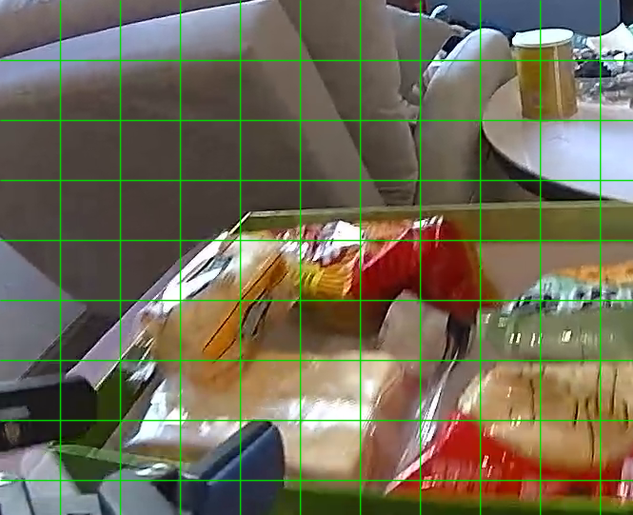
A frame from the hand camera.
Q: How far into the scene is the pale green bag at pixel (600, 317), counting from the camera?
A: I'd say 9.9 in.
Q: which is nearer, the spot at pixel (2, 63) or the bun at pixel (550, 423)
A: Going with the bun at pixel (550, 423).
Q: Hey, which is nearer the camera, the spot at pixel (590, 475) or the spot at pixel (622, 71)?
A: The closer one is the spot at pixel (590, 475).
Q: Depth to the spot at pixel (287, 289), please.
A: 13.5 in or so.
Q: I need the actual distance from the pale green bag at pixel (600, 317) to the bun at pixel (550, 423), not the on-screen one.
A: approx 1.9 in
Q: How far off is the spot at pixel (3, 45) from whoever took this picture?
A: The camera is 27.0 in from the spot at pixel (3, 45).
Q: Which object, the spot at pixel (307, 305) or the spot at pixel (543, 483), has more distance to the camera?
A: The spot at pixel (307, 305) is the more distant one.
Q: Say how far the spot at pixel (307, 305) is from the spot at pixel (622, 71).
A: Somewhere around 33.3 in.
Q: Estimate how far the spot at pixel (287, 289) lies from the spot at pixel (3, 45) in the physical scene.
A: Approximately 20.9 in.
